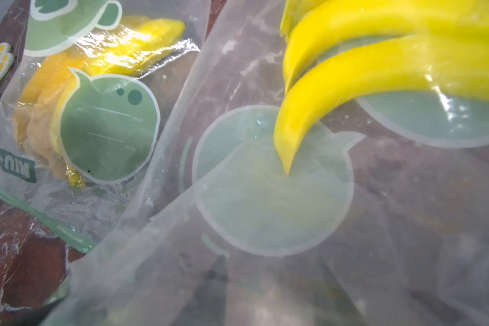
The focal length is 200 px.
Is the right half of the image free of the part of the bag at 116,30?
Yes
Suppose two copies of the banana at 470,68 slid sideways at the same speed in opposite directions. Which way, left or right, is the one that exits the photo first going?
Right
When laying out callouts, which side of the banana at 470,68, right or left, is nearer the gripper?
Left
